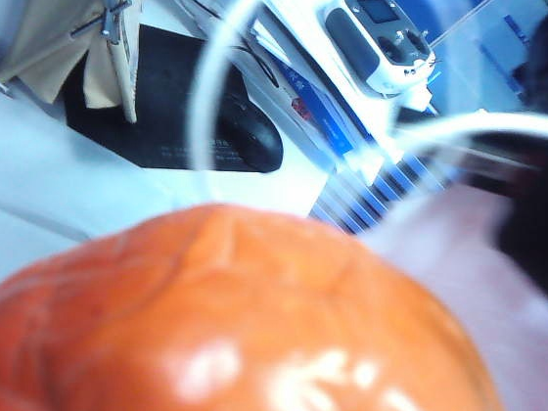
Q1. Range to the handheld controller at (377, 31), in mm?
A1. 616 mm

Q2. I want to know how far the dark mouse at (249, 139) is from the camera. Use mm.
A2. 579 mm

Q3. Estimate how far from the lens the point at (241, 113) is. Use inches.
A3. 22.9 in

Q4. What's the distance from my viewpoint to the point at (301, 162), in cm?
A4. 66.3 cm

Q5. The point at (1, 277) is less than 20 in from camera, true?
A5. yes

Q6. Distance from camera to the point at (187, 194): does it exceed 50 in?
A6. no

